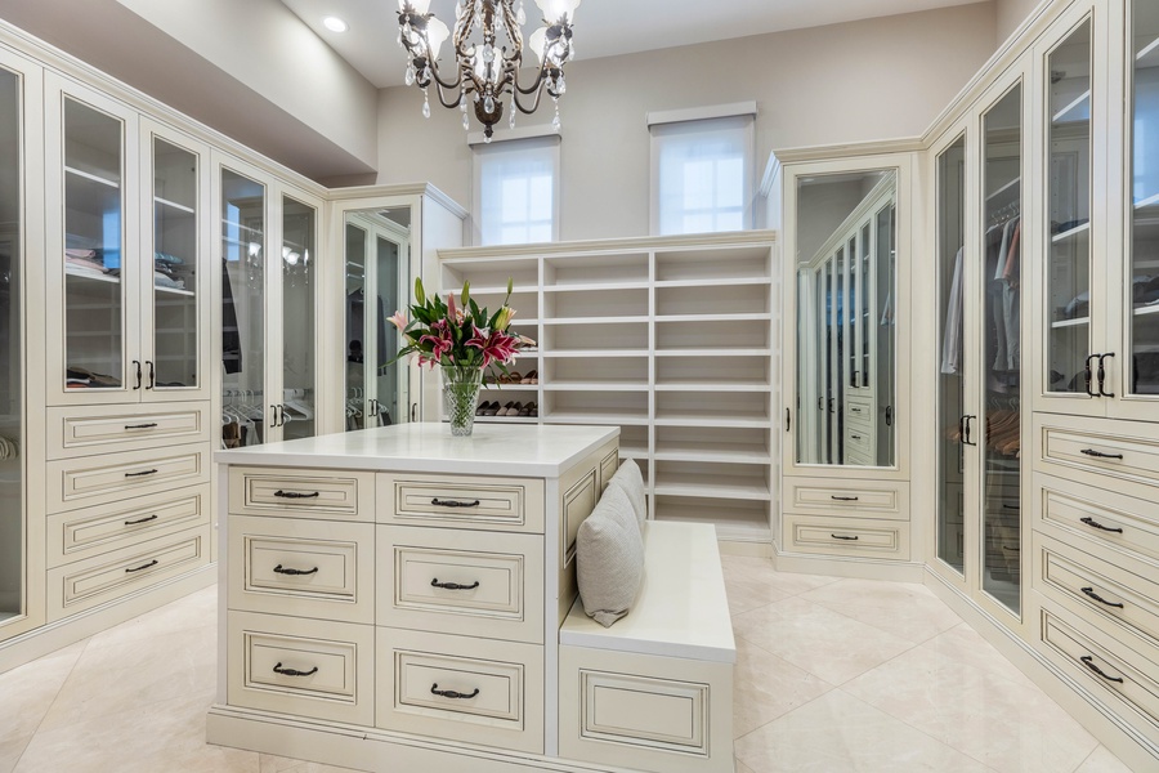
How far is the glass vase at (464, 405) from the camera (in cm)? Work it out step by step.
Edges: (461, 366), (461, 436)
Physical span ≈ 26.6 cm
Span in the image = 436 − 366 = 70 px
Focal length ≈ 530 px
Distance from the camera = focal length × physical span ÷ span in the image = 530 × 26.6 ÷ 70 = 201.4 cm
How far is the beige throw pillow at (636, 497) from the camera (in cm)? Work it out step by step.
Edges: (610, 478), (645, 529)
Physical span ≈ 24.4 cm
Span in the image = √((645 − 610)² + (529 − 478)²) = 62 px
Distance from the camera = focal length × physical span ÷ span in the image = 530 × 24.4 ÷ 62 = 208.6 cm
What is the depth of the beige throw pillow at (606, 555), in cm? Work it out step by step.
Edges: (610, 482), (610, 626)
Physical span ≈ 37.7 cm
Span in the image = 626 − 482 = 144 px
Distance from the camera = focal length × physical span ÷ span in the image = 530 × 37.7 ÷ 144 = 138.8 cm
